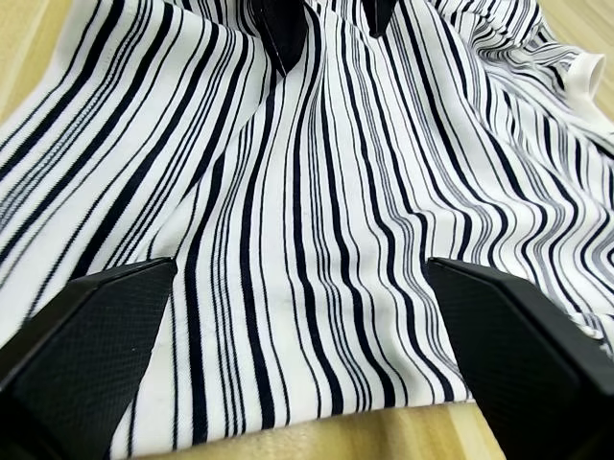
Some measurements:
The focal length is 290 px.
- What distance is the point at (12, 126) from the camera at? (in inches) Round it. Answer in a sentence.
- The camera is separated from the point at (12, 126) by 5 in.
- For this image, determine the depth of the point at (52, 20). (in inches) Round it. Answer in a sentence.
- Along the camera's viewing axis, the point at (52, 20) is 6 in out.
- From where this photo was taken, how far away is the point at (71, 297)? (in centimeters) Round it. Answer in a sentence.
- The depth of the point at (71, 297) is 6 cm.
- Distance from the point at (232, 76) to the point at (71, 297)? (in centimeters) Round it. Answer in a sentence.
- Taking depth into account, the point at (71, 297) and the point at (232, 76) are 15 cm apart.
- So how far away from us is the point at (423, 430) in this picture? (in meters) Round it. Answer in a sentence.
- The point at (423, 430) appears at a camera distance of 0.12 m.
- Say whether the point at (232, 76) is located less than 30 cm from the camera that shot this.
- yep
